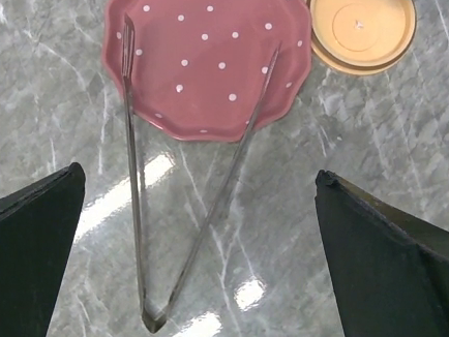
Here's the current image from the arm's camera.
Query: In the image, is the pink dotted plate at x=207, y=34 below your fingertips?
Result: No
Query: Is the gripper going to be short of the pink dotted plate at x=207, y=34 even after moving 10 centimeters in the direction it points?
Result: Yes
